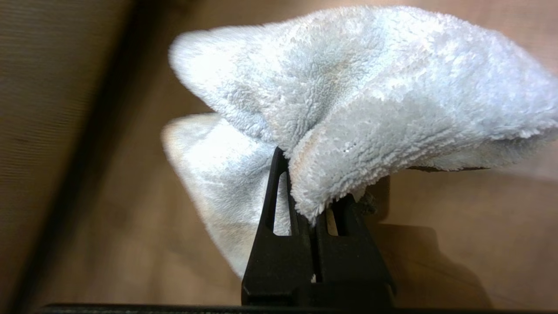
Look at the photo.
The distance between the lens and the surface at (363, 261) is 7.3 cm.
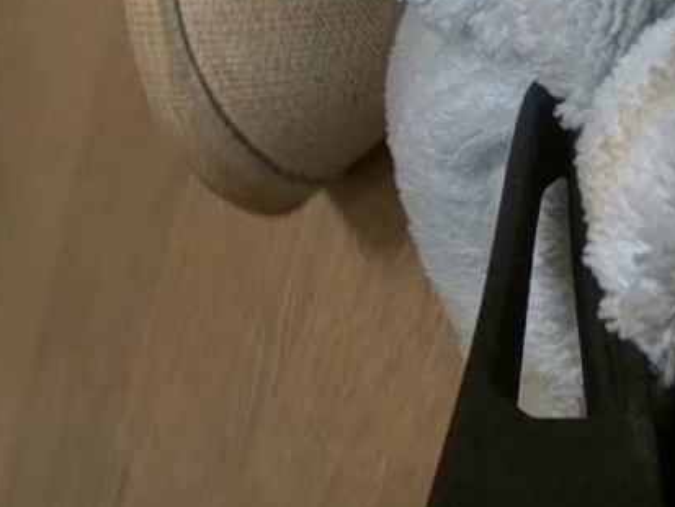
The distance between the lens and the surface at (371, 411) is 46.5 cm.
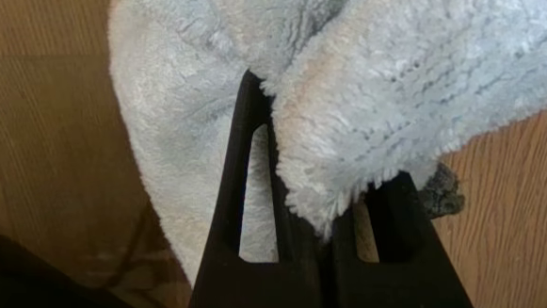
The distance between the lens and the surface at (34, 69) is 46.7 cm.
